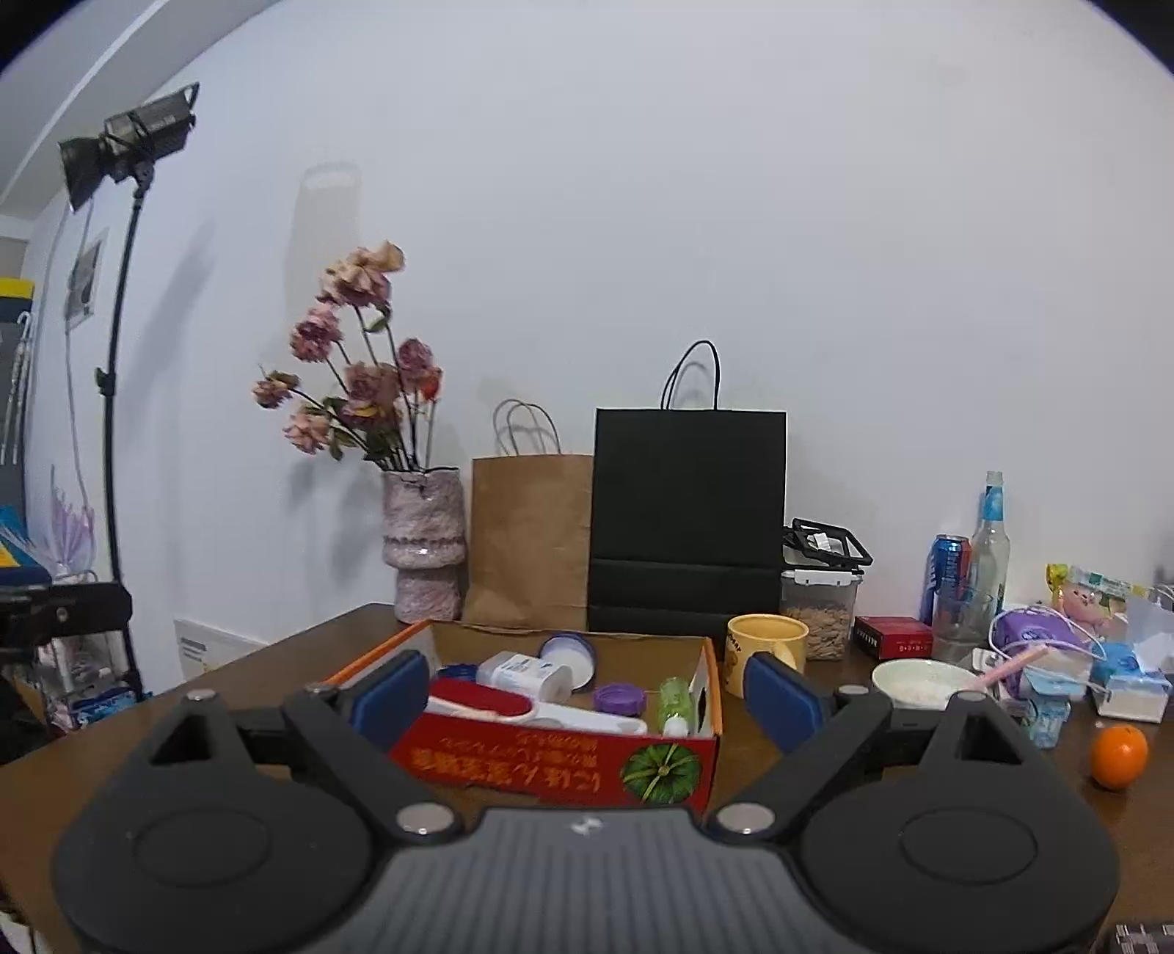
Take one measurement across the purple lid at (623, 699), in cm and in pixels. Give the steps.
Actual size ≈ 5.6 cm
Endpoints: (592, 695), (646, 703)
Size in the image = √((646 - 592)² + (703 - 695)²) = 55 px
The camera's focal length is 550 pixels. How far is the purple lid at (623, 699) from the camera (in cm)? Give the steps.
Distance from the camera = focal length · actual size / size in the image = 550 · 5.6 / 55 = 56.0 cm
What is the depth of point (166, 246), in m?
1.040
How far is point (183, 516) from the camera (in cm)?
110.2
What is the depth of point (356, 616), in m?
0.842
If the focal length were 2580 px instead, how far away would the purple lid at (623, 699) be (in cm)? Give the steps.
Distance from the camera = focal length · actual size / size in the image = 2580 · 5.6 / 55 = 262.7 cm
